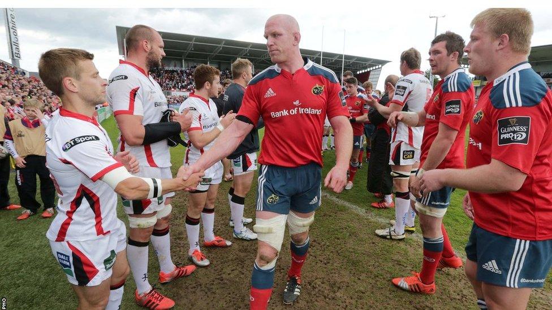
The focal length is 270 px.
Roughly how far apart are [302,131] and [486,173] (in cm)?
144

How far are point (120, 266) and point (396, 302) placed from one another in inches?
111

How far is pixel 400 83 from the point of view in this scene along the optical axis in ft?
13.5

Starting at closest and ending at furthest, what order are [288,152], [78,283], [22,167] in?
[78,283] < [288,152] < [22,167]

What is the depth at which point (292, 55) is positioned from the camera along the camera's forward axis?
2.58 m

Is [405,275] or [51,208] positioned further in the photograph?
[51,208]

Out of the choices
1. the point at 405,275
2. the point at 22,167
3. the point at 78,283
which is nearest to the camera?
the point at 78,283

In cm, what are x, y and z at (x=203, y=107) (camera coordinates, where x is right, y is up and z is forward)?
(-102, 67, 378)

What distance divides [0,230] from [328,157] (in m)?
8.76

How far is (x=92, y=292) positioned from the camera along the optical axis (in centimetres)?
196

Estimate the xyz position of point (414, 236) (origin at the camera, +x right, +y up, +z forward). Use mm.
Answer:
(2261, -1332, 4410)

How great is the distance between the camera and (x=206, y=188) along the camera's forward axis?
3.65 meters

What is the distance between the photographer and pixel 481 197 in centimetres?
185

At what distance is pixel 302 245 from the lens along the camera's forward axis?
9.75 feet

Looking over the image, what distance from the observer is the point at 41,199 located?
19.9 ft

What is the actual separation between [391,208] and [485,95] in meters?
4.04

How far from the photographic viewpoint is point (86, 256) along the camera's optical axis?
1.91 m

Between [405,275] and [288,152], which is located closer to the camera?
[288,152]

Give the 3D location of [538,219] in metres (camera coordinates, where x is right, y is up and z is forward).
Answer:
(1.60, -0.40, 1.64)

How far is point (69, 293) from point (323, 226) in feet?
11.8

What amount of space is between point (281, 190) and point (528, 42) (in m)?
2.08

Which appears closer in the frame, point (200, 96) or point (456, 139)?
point (456, 139)

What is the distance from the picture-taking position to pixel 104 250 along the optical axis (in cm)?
200
